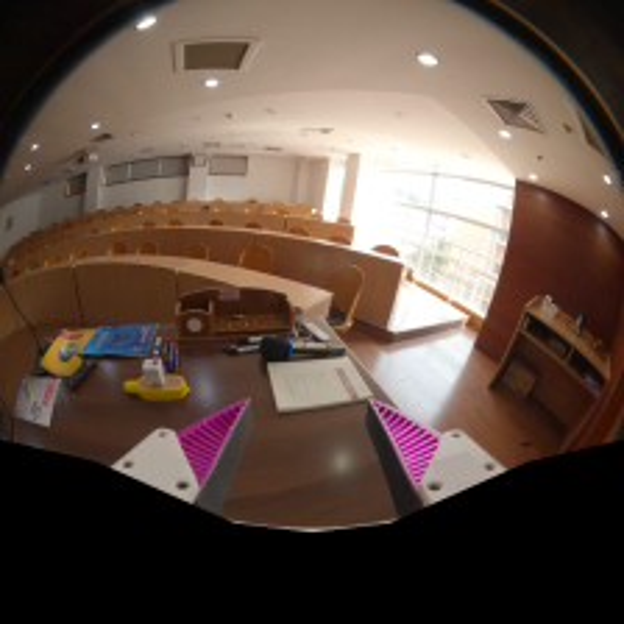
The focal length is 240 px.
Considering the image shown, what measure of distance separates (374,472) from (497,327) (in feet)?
10.447

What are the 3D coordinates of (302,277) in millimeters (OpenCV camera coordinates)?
(-122, -408, 2920)

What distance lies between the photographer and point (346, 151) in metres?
4.540

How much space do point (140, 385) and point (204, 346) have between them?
27.4cm

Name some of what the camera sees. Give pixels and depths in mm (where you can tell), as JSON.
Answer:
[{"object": "brown box", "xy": [229, 307], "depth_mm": 846}, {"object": "dark brown table", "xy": [302, 474], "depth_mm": 394}, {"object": "blue book", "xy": [118, 341], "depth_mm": 633}, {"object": "white card", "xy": [37, 399]}]

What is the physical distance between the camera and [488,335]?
2690mm

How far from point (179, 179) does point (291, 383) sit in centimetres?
733.9

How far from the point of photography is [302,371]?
67.6cm

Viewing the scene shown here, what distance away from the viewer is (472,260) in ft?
11.525

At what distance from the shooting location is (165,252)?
9.697 feet

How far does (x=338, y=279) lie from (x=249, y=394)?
1897 millimetres

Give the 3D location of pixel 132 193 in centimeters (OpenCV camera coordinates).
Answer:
(-525.0, -342.4, 493.8)

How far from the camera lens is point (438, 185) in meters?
3.820

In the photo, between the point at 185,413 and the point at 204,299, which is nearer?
the point at 185,413

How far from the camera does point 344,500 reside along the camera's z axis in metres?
0.347

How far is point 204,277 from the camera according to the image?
1.735 metres

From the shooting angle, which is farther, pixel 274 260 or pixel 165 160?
pixel 165 160

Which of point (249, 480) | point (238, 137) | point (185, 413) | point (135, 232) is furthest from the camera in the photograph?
point (238, 137)
